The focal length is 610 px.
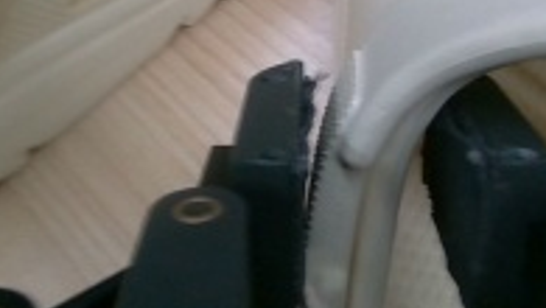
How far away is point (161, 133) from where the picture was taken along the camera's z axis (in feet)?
0.62

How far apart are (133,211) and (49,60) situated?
0.05 metres

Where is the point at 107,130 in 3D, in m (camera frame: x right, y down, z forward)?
(-0.051, -0.008, 0.193)

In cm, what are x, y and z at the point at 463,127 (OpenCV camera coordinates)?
(2.6, -0.4, 8.0)

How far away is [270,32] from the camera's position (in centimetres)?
19.3

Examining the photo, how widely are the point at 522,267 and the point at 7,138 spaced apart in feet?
0.48

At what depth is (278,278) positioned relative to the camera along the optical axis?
80 mm

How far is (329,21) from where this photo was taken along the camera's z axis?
191 mm

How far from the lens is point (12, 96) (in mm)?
168

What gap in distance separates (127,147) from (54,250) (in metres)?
0.04

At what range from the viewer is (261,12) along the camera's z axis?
0.20m

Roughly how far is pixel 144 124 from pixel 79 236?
37 mm

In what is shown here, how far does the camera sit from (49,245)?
18.7cm

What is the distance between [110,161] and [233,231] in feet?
0.43

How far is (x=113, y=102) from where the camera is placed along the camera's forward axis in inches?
7.69

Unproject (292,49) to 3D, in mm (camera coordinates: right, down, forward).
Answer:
(6, -33, 190)

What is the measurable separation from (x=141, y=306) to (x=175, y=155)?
0.432 ft

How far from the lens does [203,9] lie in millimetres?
193
